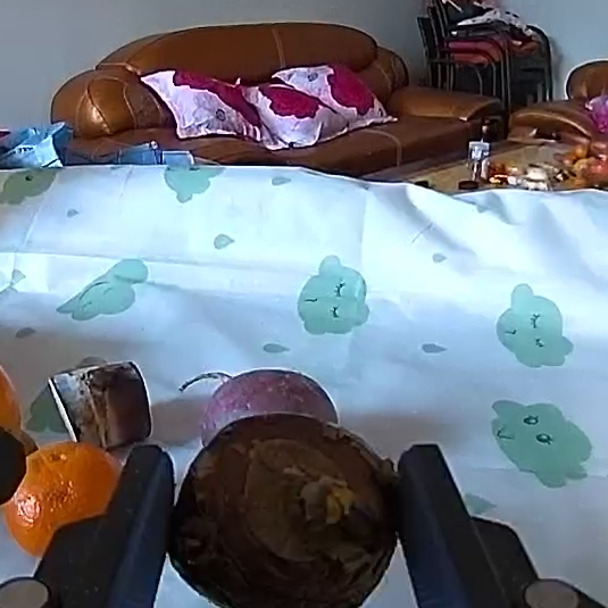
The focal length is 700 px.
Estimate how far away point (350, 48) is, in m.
3.588
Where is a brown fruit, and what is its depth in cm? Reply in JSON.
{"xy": [286, 521], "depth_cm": 10.7}
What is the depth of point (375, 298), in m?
0.426
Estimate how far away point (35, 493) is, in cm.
21.7
